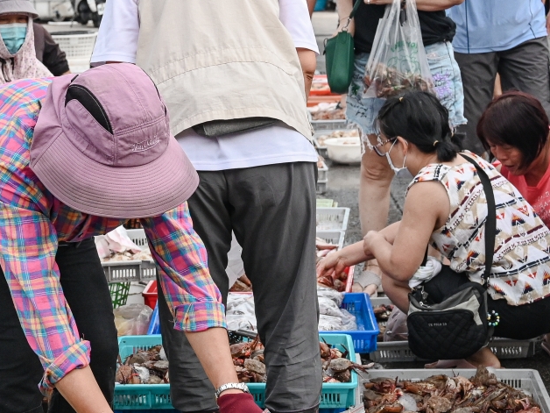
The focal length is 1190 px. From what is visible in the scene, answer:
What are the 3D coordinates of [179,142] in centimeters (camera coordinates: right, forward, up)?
(-27, 337, 18)

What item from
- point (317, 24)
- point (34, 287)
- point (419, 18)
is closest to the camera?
point (34, 287)

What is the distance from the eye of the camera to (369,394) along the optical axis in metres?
4.49

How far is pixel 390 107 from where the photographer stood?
4.82 metres

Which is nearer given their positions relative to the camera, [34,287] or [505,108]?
[34,287]

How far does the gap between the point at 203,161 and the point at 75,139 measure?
883 mm

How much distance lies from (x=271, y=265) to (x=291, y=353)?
274 mm

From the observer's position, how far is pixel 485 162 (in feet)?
15.8

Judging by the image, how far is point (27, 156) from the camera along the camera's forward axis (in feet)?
8.86

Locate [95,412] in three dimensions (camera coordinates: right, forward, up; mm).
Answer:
(-416, 2757, -477)

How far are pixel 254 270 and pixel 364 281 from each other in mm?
2187

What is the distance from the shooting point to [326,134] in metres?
10.3

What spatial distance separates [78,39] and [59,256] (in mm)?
7626

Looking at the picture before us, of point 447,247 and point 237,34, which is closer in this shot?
point 237,34

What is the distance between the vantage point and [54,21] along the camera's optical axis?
2168 centimetres

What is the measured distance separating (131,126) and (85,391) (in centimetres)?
65

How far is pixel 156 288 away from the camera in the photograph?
5082 mm

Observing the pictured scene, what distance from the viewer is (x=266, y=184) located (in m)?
3.43

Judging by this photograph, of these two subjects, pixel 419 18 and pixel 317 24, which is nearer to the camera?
pixel 419 18

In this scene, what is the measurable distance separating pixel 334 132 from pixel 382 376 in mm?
5844

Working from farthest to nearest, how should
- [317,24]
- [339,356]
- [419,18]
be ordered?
[317,24]
[419,18]
[339,356]

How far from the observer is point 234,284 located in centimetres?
530

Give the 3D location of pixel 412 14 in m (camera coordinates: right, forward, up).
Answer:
(0.64, 5.49, 0.89)
